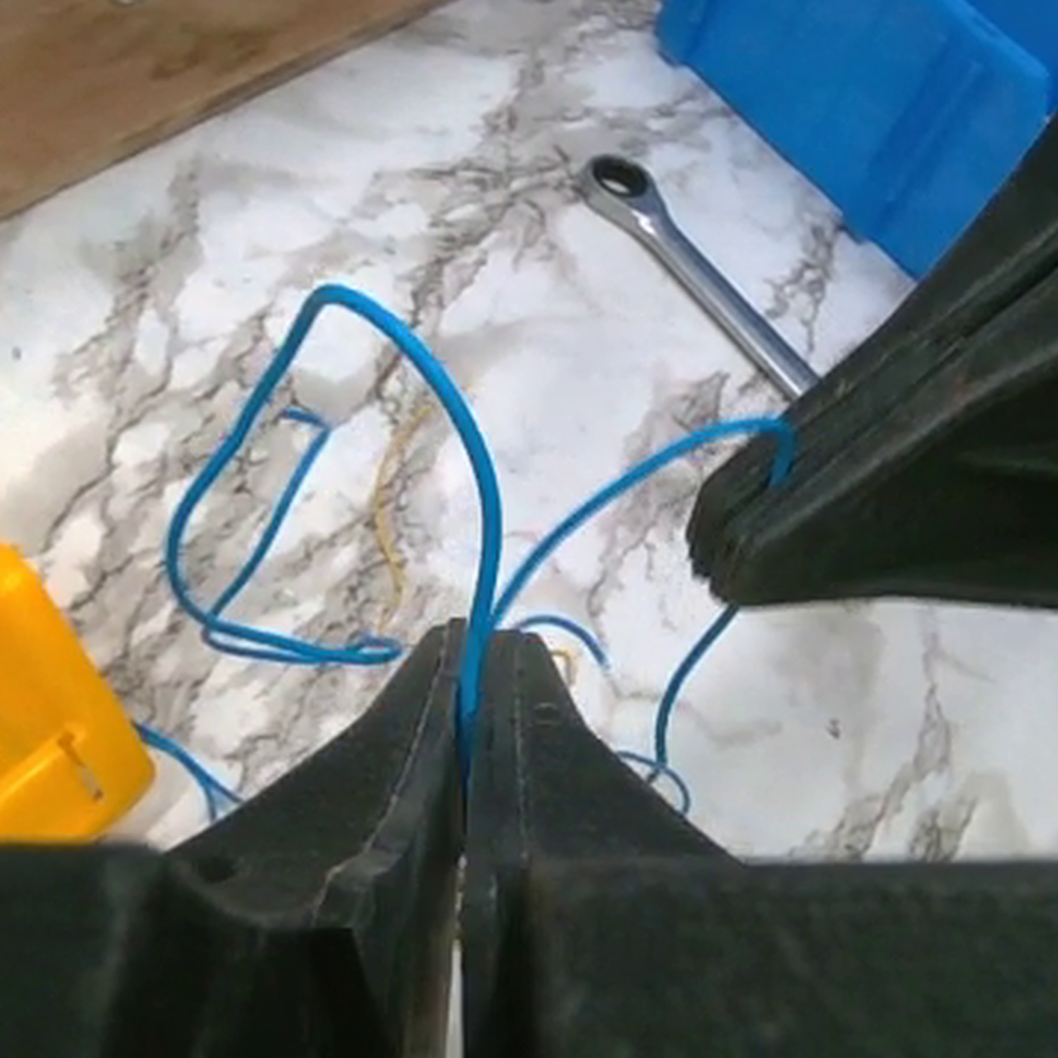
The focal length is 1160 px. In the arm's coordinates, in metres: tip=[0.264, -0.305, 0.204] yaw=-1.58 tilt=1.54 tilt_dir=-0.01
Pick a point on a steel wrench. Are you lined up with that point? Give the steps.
Steel wrench: pixel (690, 267)
Spot straight below the gripper: (312, 1036)
Error right in the picture ≈ 0.119 m
Error up in the picture ≈ 0.308 m
Picture right, in the arm's axes = (cos(yaw), sin(yaw)) = (cos(-1.58), sin(-1.58)) = (-0.009, -1.000)
Picture up, in the arm's axes = (-sin(yaw), cos(yaw)) = (1.000, -0.009)
Move = error right × picture right + error up × picture up = 0.119 × (-0.009, -1.000) + 0.308 × (1.000, -0.009) = (0.307, -0.122) m
Target = tip + move = (0.264, -0.305) + (0.307, -0.122) = (0.571, -0.427) m
Length of the move = √(0.307² + (-0.122)²) = 0.330 m
Lined up (within 0.02 m)? 0.330 ≥ 0.02, so no
